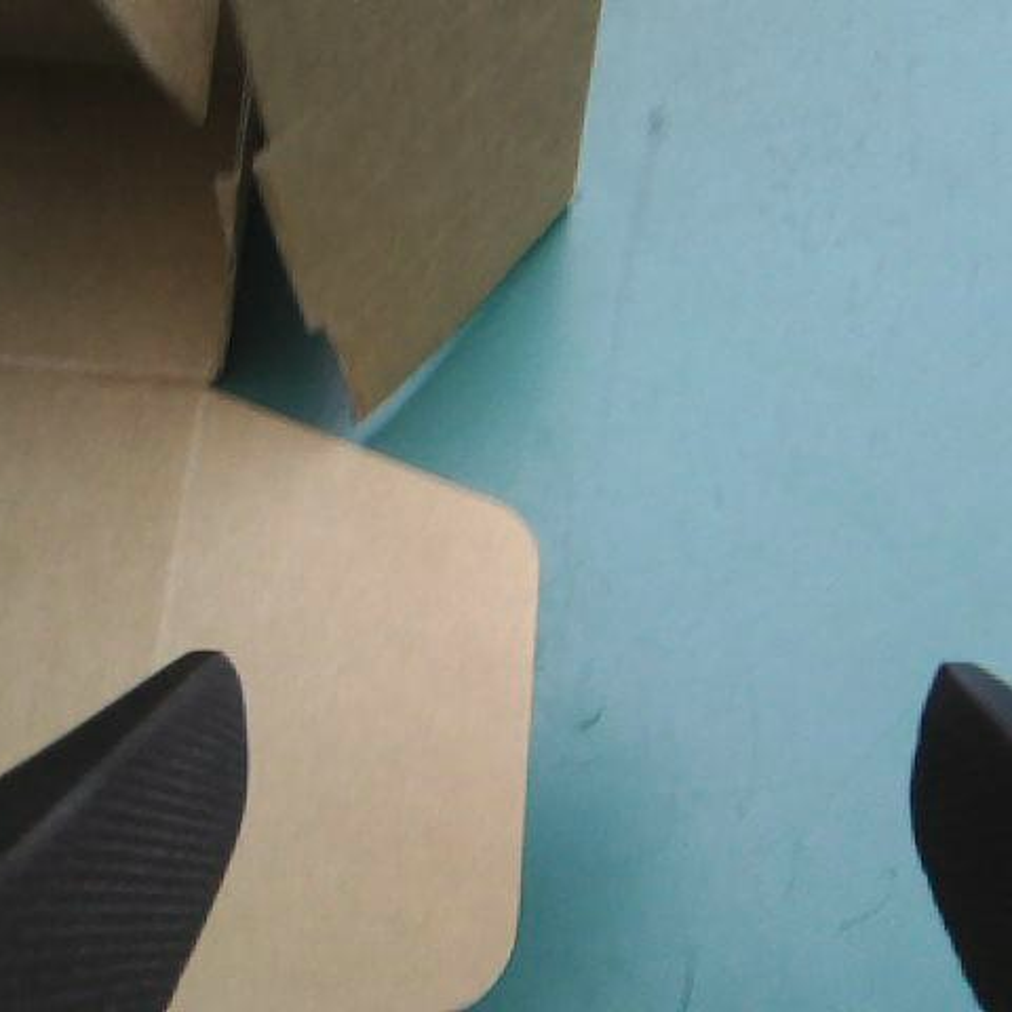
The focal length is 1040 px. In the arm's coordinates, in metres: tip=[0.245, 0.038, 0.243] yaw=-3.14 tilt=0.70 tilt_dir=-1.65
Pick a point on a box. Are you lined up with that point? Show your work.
Box: at (106, 517)
Going straight down, the gripper lands at: (527, 778)
Error right in the picture ~ -0.116 m
Error up in the picture ~ 0.065 m
Picture right, in the arm's axes = (cos(yaw), sin(yaw)) = (cos(-3.14), sin(-3.14)) = (-1.000, -0.002)
Picture up, in the arm's axes = (-sin(yaw), cos(yaw)) = (0.002, -1.000)
Move = error right * picture right + error up * picture up = -0.116 * (-1.000, -0.002) + 0.065 * (0.002, -1.000) = (0.116, -0.065) m
Goal = tip + move = (0.245, 0.038) + (0.116, -0.065) = (0.361, -0.027) m
Length of the move = sqrt(0.116**2 + (-0.065)**2) = 0.133 m
Lined up (within 0.02 m)? 0.133 >= 0.02, so no
